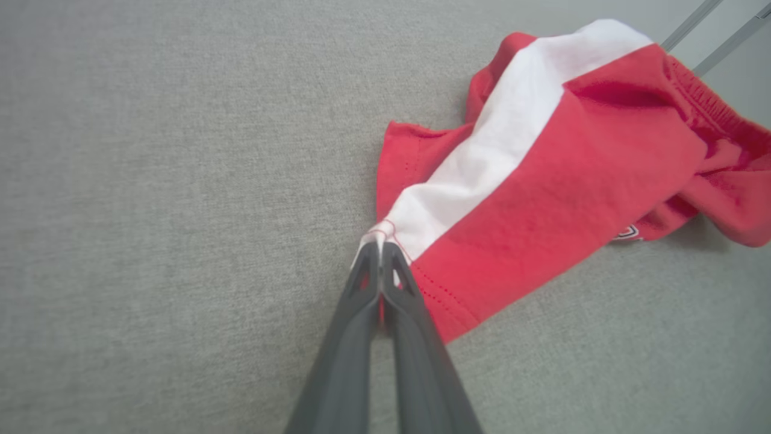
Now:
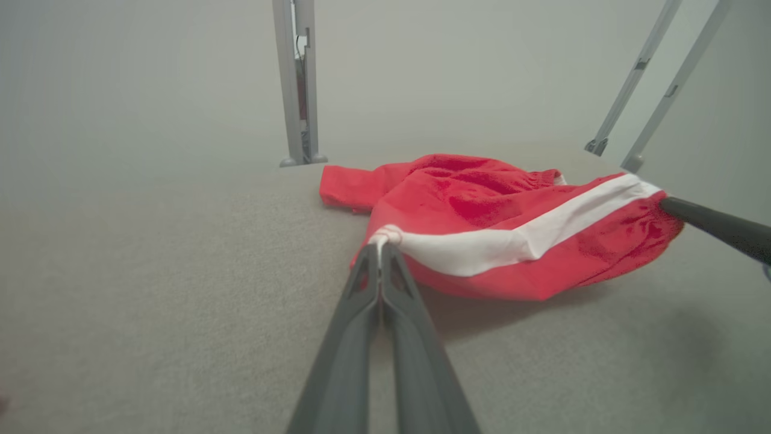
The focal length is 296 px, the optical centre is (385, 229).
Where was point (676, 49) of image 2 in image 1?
out of view
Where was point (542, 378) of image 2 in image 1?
[632, 272]
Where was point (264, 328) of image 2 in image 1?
[304, 140]
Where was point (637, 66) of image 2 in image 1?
out of view
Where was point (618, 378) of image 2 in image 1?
[696, 289]
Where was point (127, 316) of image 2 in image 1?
[86, 82]
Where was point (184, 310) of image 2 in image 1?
[178, 91]
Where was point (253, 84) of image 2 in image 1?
out of view
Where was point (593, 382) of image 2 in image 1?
[675, 287]
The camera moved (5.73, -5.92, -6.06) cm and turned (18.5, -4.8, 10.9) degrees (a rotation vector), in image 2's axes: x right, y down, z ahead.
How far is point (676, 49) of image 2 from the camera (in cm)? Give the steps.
Same point in image 1: out of view, so can't triangulate
Depth: about 78.9 cm
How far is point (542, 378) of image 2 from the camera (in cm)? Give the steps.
Same point in image 1: (632, 272)
Lens distortion: small
Corrected for the turn = (632, 272) rotated by (-18.5, 4.8, -10.9) degrees = (715, 325)
Disparity in x = 715 - 542 = 173 px
Pixels from centre = 715 - 385 = 330 px
Depth = (focal length * move right - pixels from centre * move ahead) / disparity = (296 * 5.73 - 330 * (-6.06)) / 173 = (1696.08 - (-1999.8)) / 173 = 3695.88 / 173 = 21.4 cm
